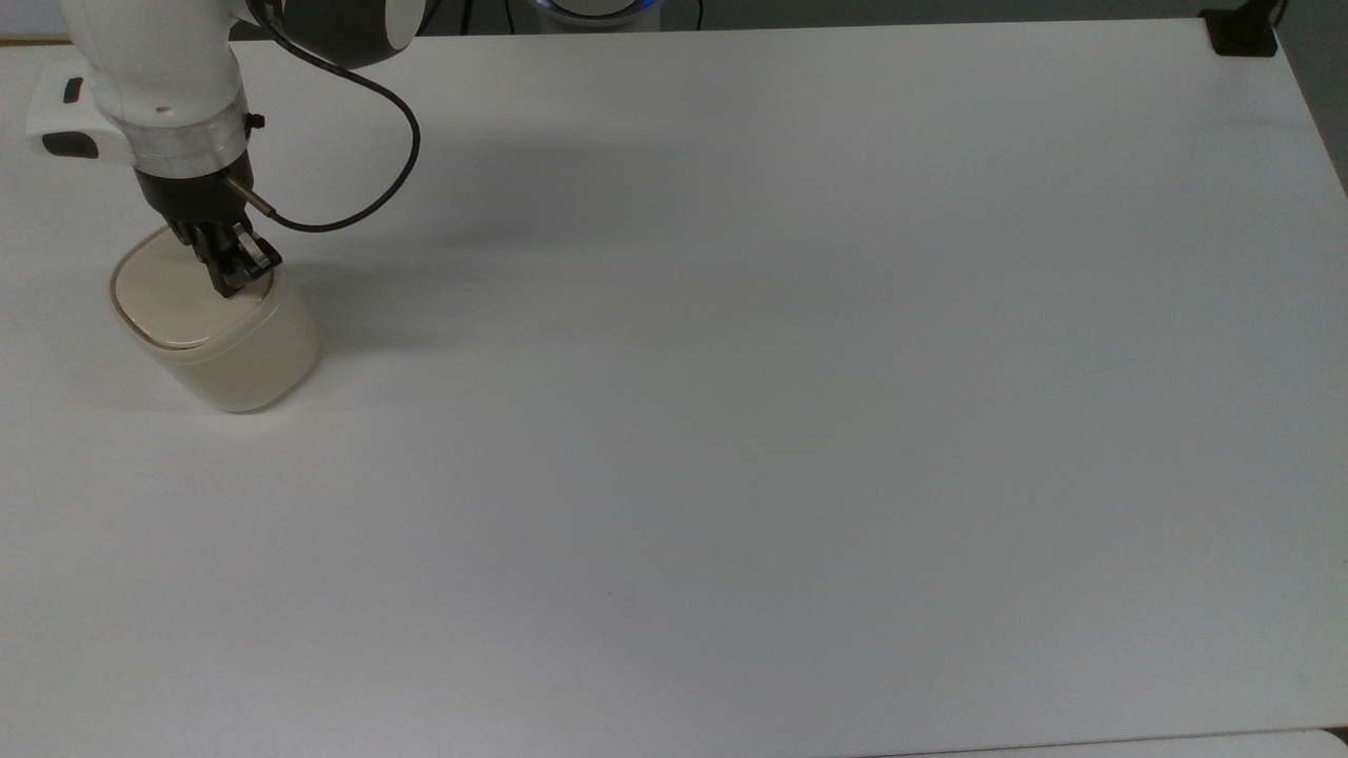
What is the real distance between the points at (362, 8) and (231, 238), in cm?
21.9
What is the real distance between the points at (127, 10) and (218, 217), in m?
0.186
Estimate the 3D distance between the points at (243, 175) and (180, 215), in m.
0.051
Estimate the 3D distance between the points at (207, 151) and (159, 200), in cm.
7.3
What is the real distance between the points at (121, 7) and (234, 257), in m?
0.271
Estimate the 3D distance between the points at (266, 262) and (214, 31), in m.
0.199
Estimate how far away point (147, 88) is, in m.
0.554
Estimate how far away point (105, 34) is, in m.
0.516
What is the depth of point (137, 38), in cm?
52.0
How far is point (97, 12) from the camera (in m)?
0.505
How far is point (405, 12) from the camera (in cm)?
59.1
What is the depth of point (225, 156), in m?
0.622
